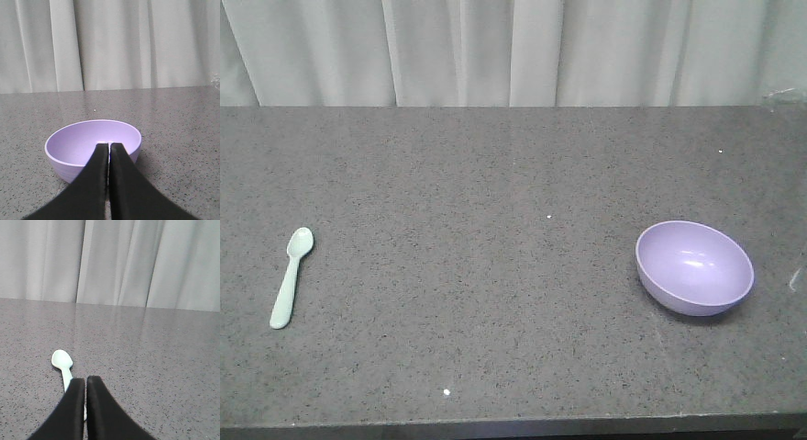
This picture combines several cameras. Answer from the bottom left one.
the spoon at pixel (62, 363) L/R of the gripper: left
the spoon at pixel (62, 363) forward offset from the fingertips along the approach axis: 23.1 cm
